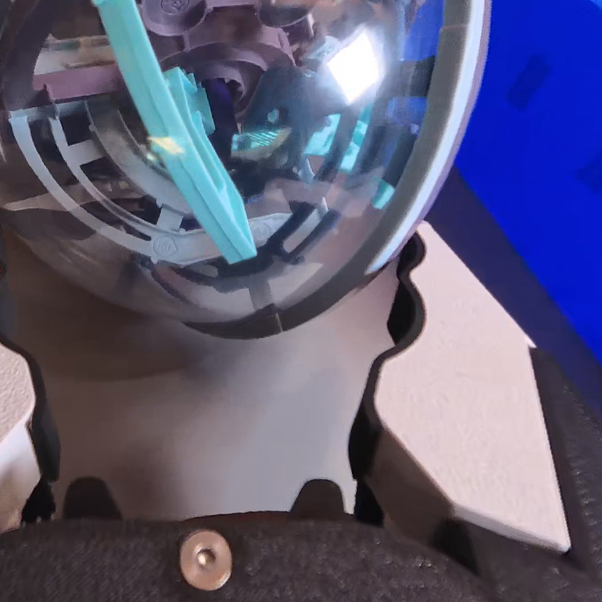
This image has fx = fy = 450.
Q: Estimate how far from the lens point (357,387) is. Use centimeters. A rough figure will do.
A: 19
Q: Please tell me the depth of the ball near (212,35) as seen from the camera. Use centimeters. A rough figure will do.
A: 8
Q: Camera-to-point (574,443) range? Use centimeters. A rough figure will do.
A: 8
